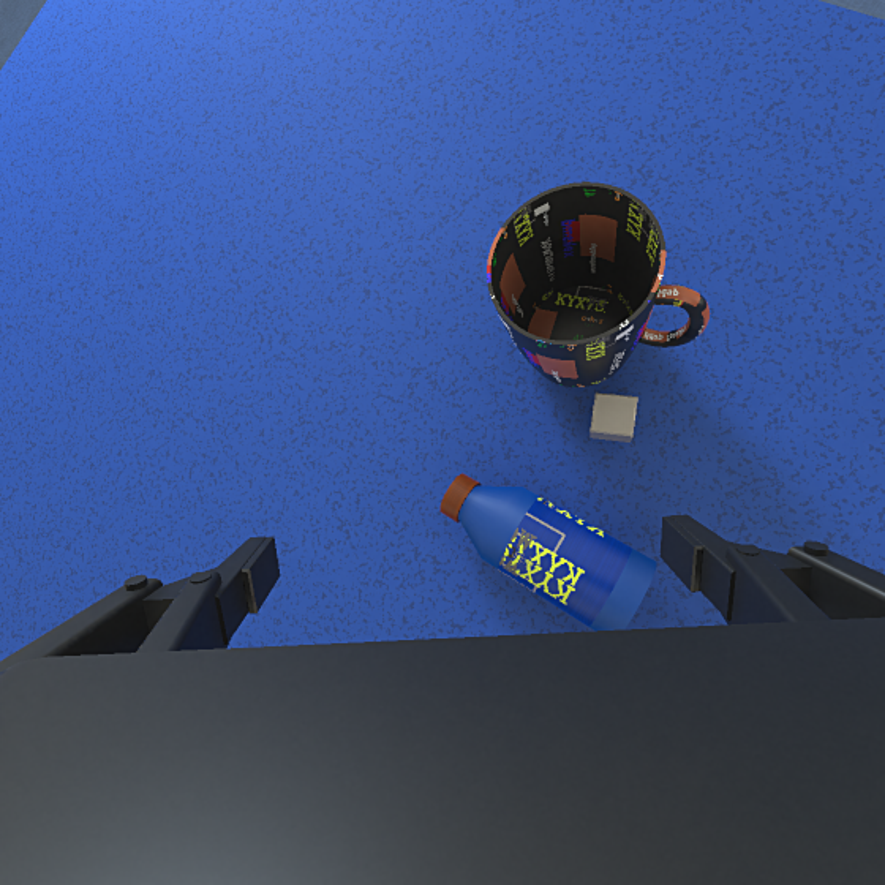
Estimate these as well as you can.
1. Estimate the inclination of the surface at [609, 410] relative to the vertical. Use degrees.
90°.
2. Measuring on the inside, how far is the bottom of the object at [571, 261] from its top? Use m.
0.101 m.
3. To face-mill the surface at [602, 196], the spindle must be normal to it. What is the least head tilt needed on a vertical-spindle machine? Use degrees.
89°.
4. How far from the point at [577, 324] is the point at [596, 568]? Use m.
0.168 m.
